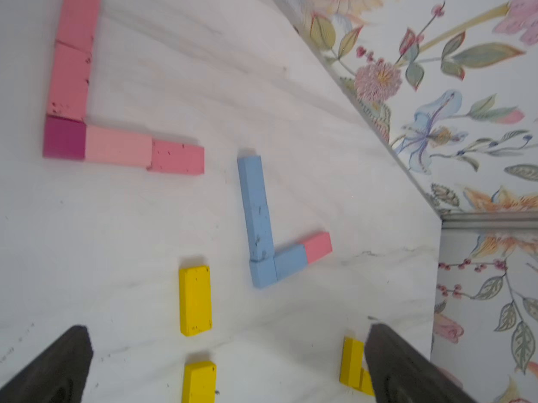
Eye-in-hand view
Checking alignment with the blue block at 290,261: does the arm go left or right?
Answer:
right
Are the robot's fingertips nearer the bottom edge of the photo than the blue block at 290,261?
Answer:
yes
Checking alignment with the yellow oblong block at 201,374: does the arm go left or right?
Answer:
left
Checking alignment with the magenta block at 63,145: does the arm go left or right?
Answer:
left
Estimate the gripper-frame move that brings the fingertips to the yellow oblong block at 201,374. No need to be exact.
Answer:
left by 0.03 meters; down by 0.20 meters; forward by 0.11 meters
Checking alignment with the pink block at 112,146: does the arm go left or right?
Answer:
left
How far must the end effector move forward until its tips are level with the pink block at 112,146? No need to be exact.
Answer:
around 0.18 meters
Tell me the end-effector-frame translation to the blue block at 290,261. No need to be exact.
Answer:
right by 0.08 meters; down by 0.17 meters; forward by 0.23 meters
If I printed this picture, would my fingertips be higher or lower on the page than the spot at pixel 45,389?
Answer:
higher
